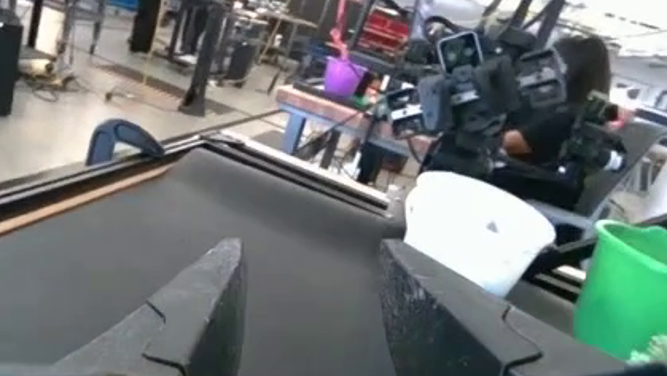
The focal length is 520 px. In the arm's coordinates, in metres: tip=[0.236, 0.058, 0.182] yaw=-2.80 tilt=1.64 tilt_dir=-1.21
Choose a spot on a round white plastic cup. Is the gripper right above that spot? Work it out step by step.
Round white plastic cup: at (481, 233)
Spot straight below the gripper: below the image
Offset right in the image ≈ 0.220 m
Offset up in the image ≈ 0.357 m
Image right, in the arm's axes = (cos(yaw), sin(yaw)) = (cos(-2.80), sin(-2.80)) = (-0.942, -0.335)
Image up, in the arm's axes = (-sin(yaw), cos(yaw)) = (0.335, -0.942)
Move = offset right × image right + offset up × image up = 0.220 × (-0.942, -0.335) + 0.357 × (0.335, -0.942) = (-0.088, -0.410) m
New position = tip + move = (0.236, 0.058) + (-0.088, -0.410) = (0.148, -0.352) m
Distance to move = √((-0.088)² + (-0.410)²) = 0.419 m
Lined up (within 0.02 m)? 0.419 ≥ 0.02, so no
